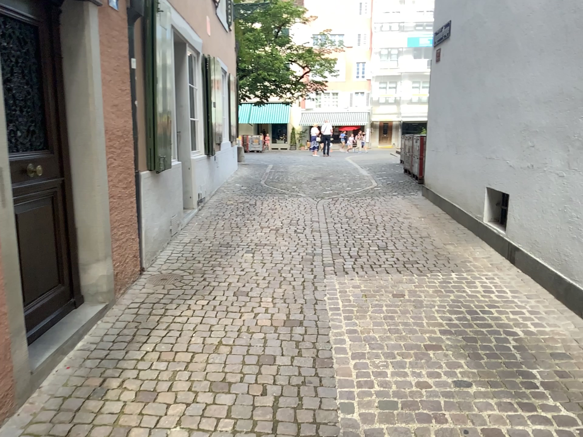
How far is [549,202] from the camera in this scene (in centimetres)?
376

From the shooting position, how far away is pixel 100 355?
2805mm

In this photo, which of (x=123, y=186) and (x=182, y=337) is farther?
(x=123, y=186)

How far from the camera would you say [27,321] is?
2.53 metres

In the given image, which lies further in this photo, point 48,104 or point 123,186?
point 123,186

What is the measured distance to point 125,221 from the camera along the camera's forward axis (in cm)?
376

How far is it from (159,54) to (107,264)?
2.11 m

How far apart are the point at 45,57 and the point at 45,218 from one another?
0.97 metres

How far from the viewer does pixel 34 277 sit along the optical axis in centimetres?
272

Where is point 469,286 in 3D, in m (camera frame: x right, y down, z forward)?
(1.46, 0.54, 3.86)

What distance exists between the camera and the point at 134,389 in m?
2.47

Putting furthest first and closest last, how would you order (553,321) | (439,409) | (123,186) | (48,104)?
1. (123,186)
2. (553,321)
3. (48,104)
4. (439,409)

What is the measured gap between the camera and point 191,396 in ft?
7.97

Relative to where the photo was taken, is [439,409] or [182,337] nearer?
[439,409]

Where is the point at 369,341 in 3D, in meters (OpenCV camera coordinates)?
(0.51, 0.76, 3.01)

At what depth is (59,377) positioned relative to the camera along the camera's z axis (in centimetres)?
254

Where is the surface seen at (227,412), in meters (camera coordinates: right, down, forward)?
(-0.28, 0.92, 2.31)

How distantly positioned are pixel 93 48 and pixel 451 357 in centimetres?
299

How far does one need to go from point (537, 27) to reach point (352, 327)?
293 centimetres

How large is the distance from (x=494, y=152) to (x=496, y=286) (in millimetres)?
1672

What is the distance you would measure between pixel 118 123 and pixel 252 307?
5.55 ft

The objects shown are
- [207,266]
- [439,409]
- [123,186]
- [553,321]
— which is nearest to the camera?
[439,409]

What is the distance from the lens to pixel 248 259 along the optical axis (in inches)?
183
